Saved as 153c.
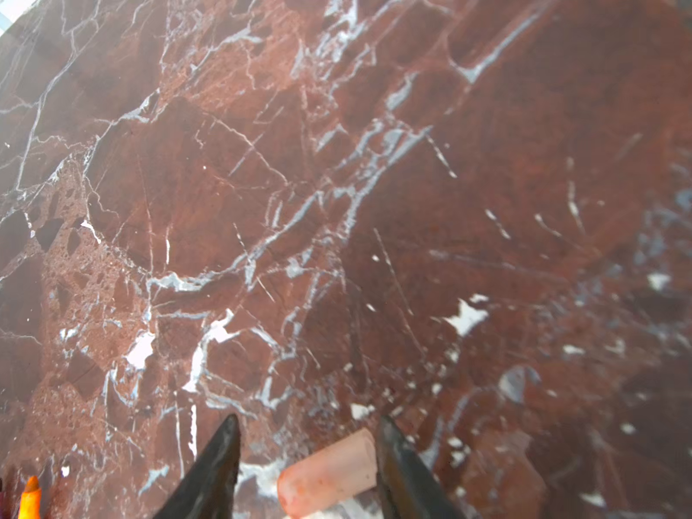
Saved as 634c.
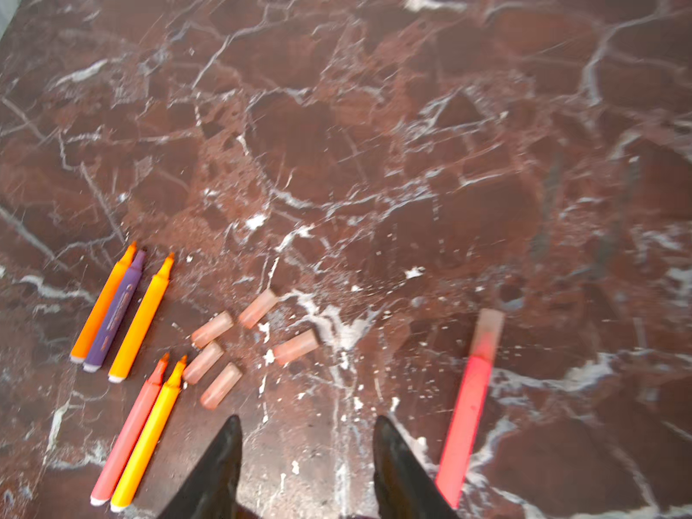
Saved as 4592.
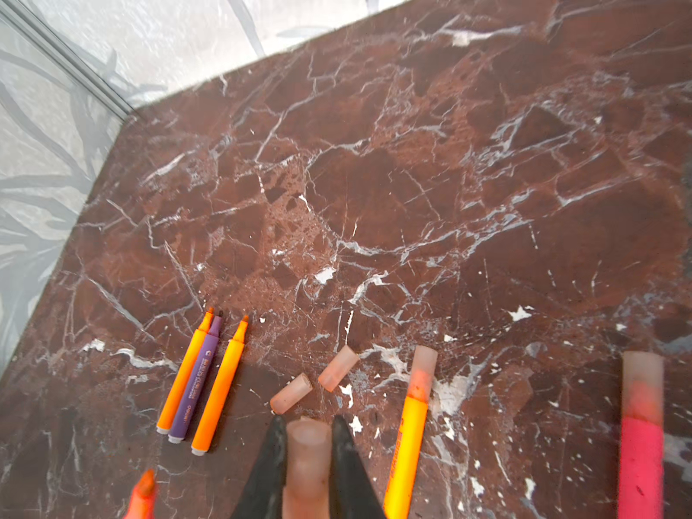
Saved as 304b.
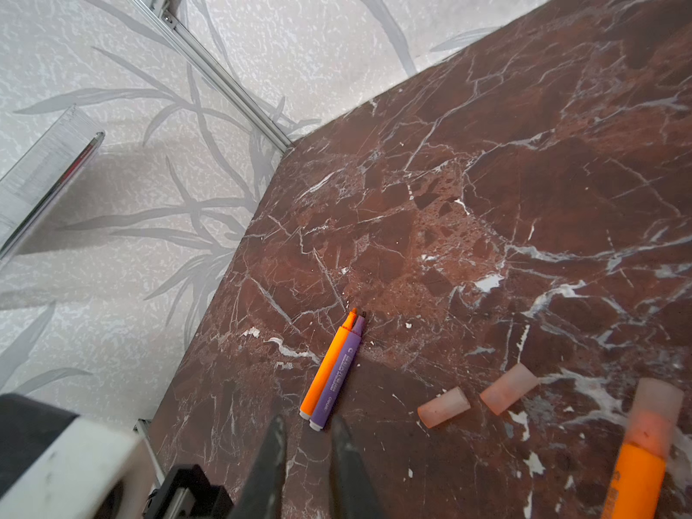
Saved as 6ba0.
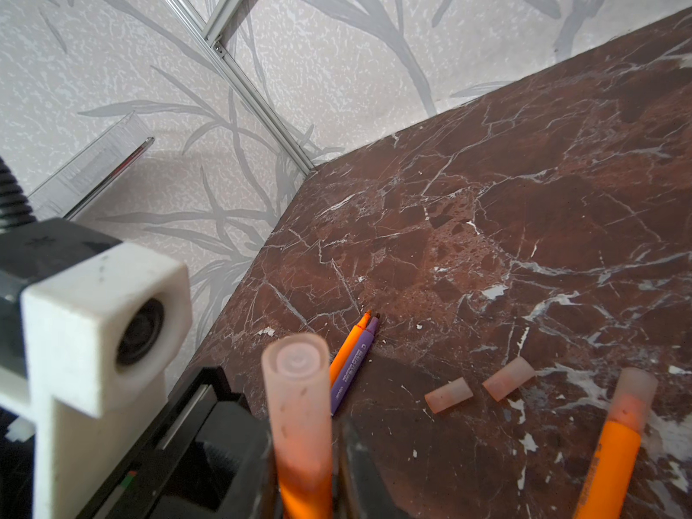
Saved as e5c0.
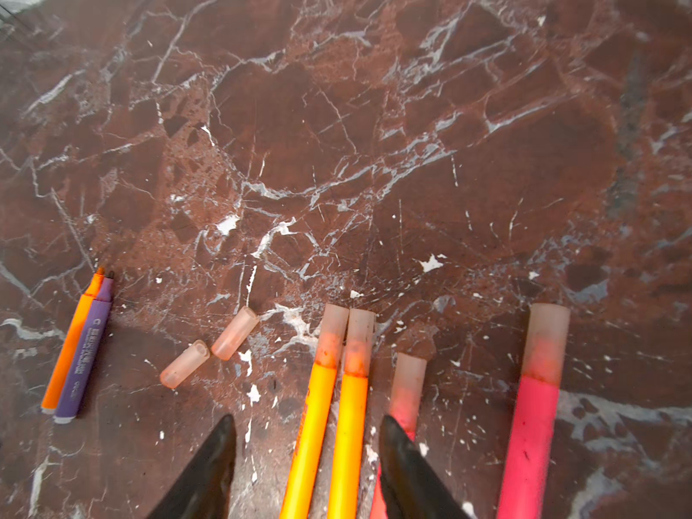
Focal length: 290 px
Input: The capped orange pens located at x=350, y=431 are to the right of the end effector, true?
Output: Yes
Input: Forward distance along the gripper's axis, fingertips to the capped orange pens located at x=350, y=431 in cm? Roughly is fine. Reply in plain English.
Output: Approximately 4 centimetres.
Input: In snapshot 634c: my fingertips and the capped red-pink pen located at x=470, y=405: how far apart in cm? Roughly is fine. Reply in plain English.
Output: I estimate 17 centimetres.
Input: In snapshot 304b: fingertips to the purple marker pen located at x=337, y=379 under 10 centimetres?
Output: No
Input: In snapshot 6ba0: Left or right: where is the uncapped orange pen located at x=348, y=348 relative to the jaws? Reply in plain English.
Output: For the uncapped orange pen located at x=348, y=348, it's right.
